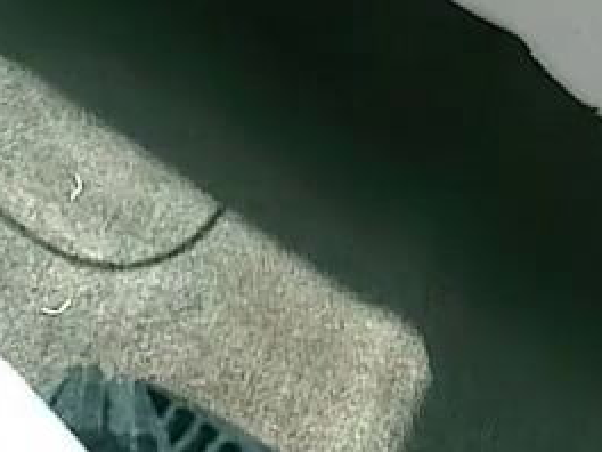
camera depth of the point at [183, 49]:
13.9 inches.
measured distance the point at [404, 341] to the point at [584, 336]:
3.2 inches.
lens-to-point at [220, 37] distance:
14.3 inches.
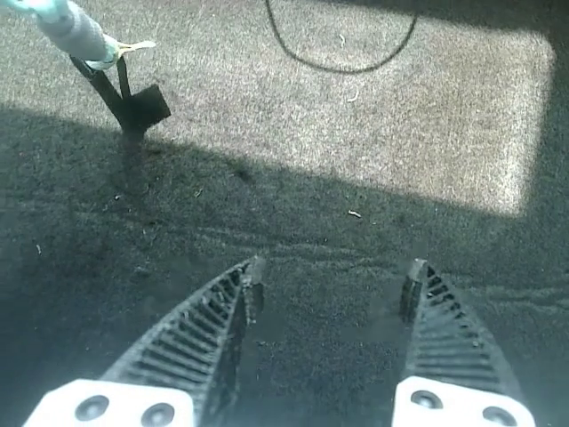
camera depth of the point at [156, 258]:
9.3 inches.
measured distance the point at [164, 72] to the point at [156, 258]:
4.7 inches.
lens-to-point at [356, 330] distance:
8.8 inches.
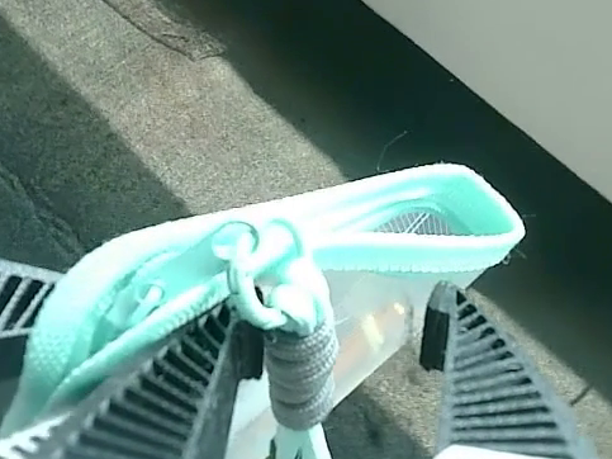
camera depth of the point at [311, 1]:
15.7 inches.
measured distance the point at [498, 88] to the point at [27, 129]:
12.6 inches.
lens-to-point at [498, 88] distance:
16.7 inches.
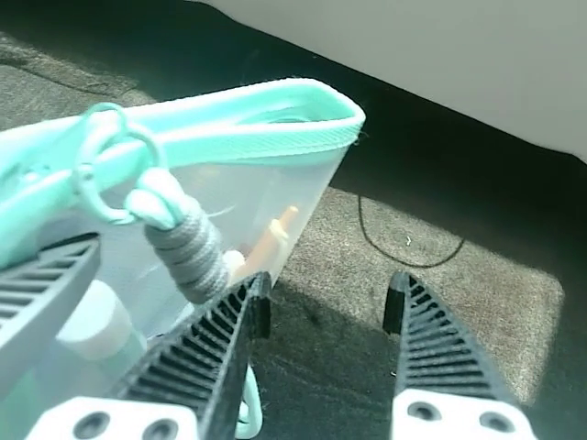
camera depth of the point at [377, 294]:
12.9 inches.
measured distance the point at [316, 213] to the point at [292, 365]:
5.1 inches.
lens-to-point at [292, 365] distance:
11.7 inches.
